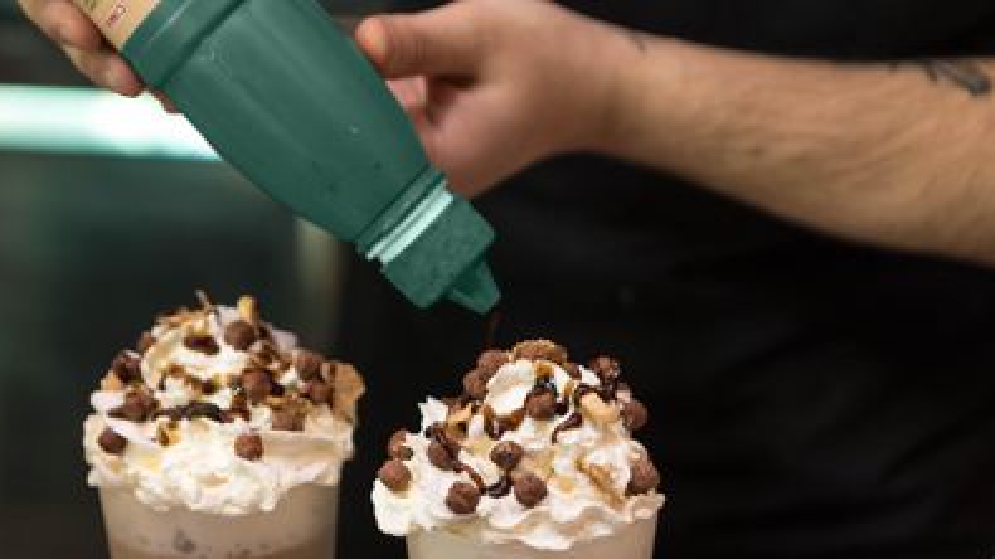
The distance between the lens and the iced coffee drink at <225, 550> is 96 cm.
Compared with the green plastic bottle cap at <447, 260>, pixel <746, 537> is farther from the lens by 32 cm.
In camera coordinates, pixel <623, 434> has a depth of 94 cm.
